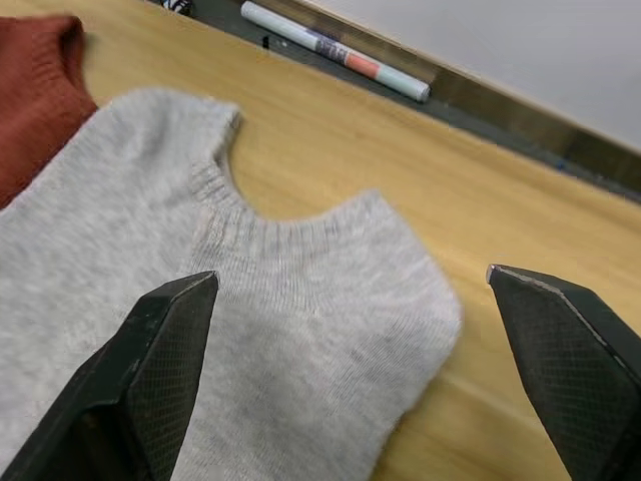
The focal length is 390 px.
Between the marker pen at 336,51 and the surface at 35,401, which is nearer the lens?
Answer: It's the surface at 35,401.
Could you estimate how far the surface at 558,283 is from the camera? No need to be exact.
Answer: Approximately 8 centimetres.
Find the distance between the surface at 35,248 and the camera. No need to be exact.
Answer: The depth is 15 centimetres.
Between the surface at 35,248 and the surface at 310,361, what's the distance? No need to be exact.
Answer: Around 11 centimetres, point to point.
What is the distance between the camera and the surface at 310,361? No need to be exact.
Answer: That's 13 centimetres.
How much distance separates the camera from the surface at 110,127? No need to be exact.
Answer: It's about 17 centimetres away.
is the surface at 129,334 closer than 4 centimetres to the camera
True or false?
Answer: false
